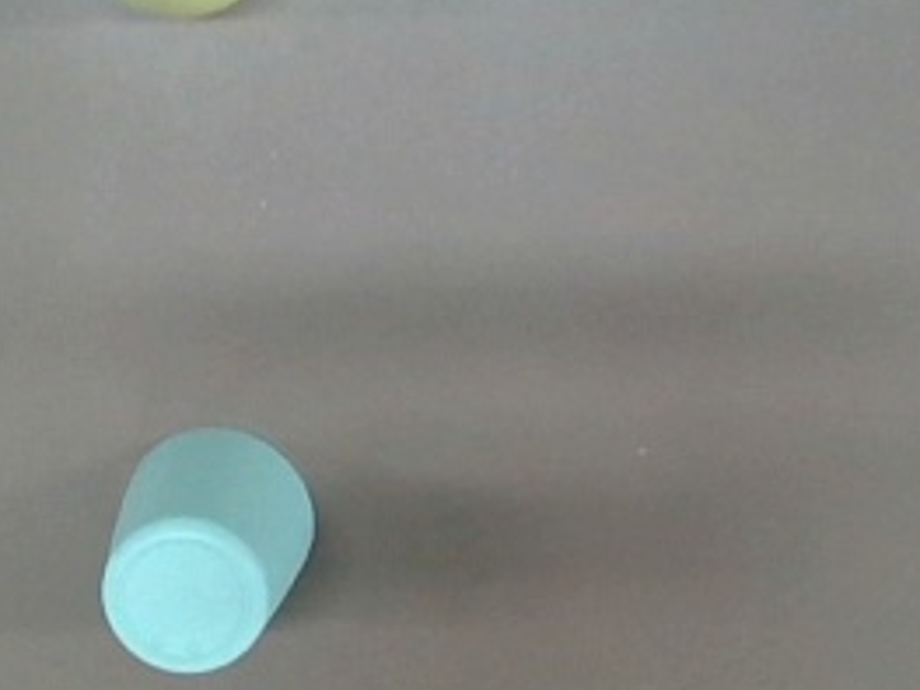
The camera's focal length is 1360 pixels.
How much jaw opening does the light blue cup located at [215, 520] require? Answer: 6.2 cm
